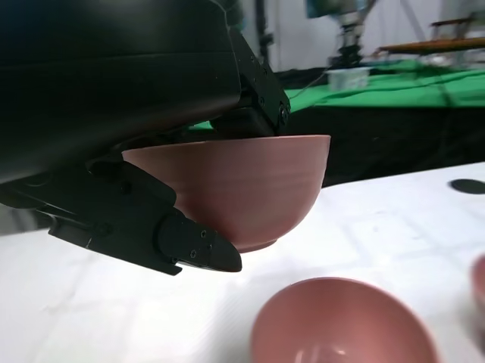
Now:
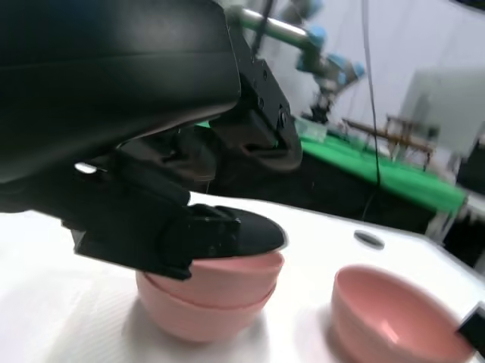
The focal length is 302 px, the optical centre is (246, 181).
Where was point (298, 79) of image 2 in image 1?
[313, 26]
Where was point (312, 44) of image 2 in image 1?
out of view
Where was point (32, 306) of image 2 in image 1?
out of view
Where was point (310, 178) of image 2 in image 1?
[369, 132]
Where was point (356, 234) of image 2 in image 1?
[452, 183]
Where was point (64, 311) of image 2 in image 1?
out of view
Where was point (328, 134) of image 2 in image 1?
[370, 74]
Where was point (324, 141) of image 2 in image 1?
[368, 84]
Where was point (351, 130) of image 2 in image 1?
[391, 55]
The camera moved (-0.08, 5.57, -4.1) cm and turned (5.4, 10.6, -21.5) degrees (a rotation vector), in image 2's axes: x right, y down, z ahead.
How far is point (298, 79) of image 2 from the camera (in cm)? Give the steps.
Match in image 1: (313, 26)
Lens distortion: small
Corrected for the turn = (313, 26) rotated by (-5.4, -10.6, 21.5) degrees = (299, 87)
Shift in y = 87 - 79 = 8 px, too small to triangulate
Depth ≈ 202.6 cm
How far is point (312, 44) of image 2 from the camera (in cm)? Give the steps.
Match in image 1: out of view, so can't triangulate
Depth ≈ 120.3 cm
